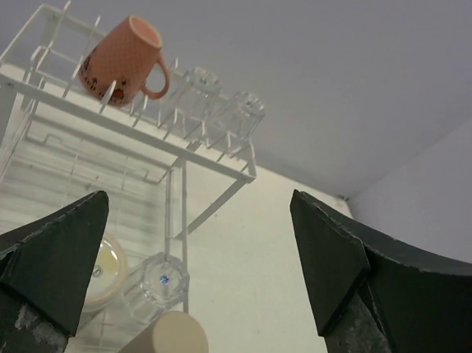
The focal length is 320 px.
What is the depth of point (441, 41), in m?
0.698
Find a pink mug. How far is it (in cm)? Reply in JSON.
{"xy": [122, 58], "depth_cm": 33.7}
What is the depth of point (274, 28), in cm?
65.1
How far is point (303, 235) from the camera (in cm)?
12.0
